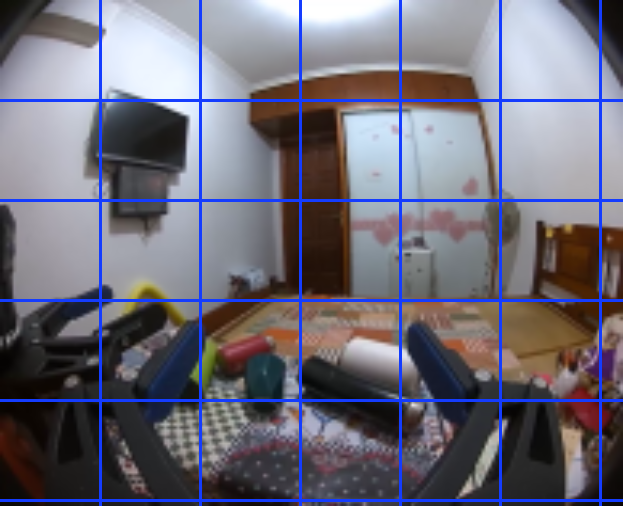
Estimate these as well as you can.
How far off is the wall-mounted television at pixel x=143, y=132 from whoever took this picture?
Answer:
1.08m
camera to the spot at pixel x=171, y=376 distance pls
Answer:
0.08m
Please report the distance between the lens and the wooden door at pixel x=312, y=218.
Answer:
3.03m
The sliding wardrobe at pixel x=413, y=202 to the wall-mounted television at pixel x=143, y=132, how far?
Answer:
2.25m
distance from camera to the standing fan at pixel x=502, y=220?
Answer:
1.35m
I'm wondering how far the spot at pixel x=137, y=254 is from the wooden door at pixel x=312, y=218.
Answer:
2.19m
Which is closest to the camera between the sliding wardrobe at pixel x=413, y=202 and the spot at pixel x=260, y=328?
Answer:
the spot at pixel x=260, y=328
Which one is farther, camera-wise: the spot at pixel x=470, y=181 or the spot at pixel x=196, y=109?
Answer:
the spot at pixel x=470, y=181
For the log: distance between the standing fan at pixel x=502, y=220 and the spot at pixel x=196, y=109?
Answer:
2.60m
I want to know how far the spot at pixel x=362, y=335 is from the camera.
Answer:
0.99m
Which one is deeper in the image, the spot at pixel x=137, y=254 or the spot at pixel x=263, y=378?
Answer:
the spot at pixel x=137, y=254
